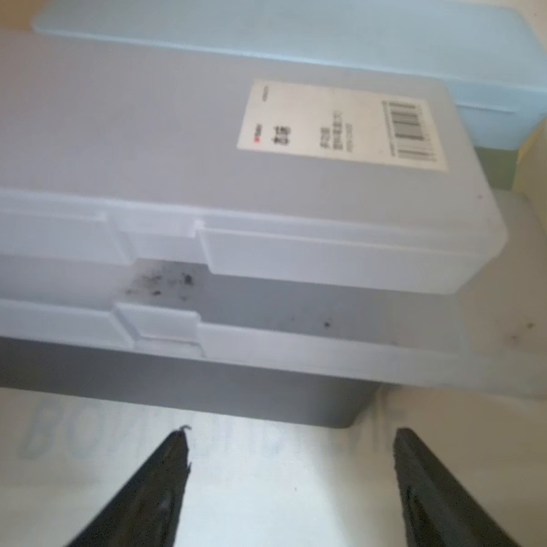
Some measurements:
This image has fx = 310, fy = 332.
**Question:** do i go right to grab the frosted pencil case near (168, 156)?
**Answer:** no

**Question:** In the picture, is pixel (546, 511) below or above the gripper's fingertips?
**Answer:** Pixel (546, 511) appears below the gripper's fingertips in the picture.

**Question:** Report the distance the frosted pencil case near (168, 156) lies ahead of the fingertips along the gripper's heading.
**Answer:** 25 mm forward.

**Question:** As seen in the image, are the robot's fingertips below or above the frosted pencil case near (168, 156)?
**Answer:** In the image, the robot's fingertips are below the frosted pencil case near (168, 156).

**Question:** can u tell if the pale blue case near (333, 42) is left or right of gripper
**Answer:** Right, that's it.

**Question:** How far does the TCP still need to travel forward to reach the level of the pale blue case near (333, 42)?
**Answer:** Looks like 81 mm.

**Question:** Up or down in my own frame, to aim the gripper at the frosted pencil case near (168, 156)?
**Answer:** It's up in the gripper's frame.

